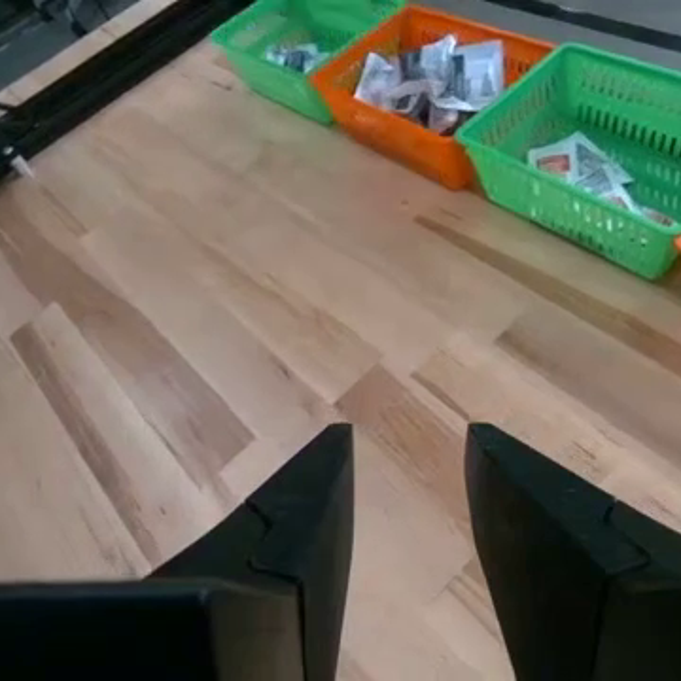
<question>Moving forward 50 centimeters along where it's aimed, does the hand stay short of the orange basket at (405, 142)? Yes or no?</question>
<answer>no</answer>
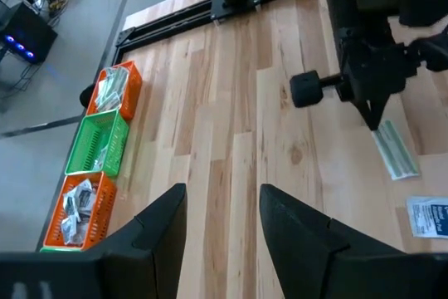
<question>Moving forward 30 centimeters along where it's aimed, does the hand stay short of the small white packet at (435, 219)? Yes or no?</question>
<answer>no</answer>
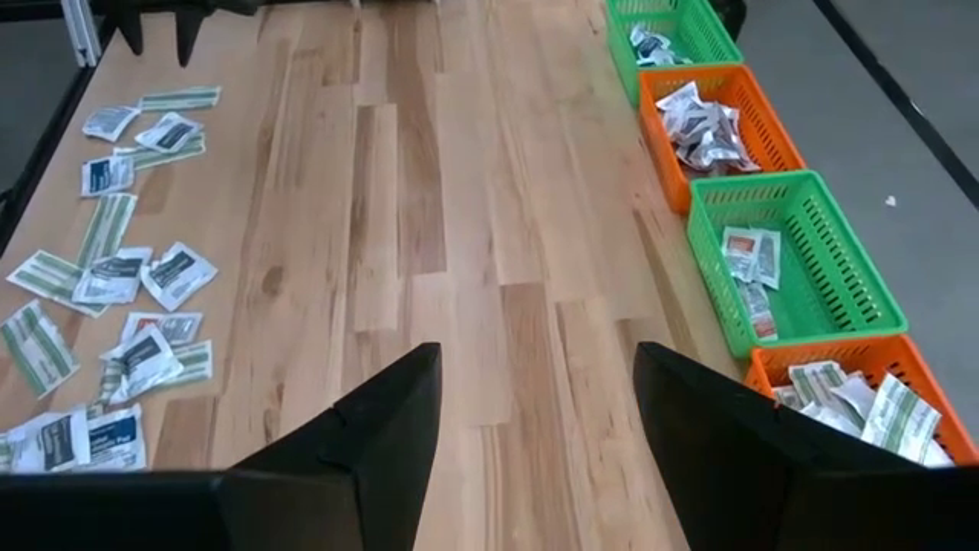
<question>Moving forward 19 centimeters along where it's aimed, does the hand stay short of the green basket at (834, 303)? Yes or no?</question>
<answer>yes</answer>
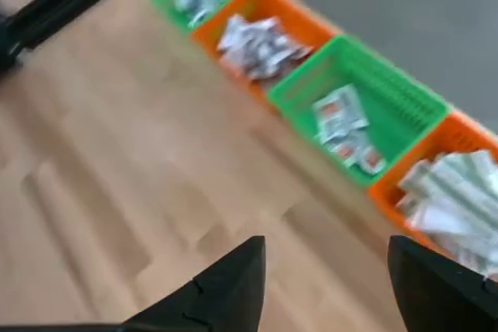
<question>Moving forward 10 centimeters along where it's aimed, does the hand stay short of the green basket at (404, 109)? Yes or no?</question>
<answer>yes</answer>
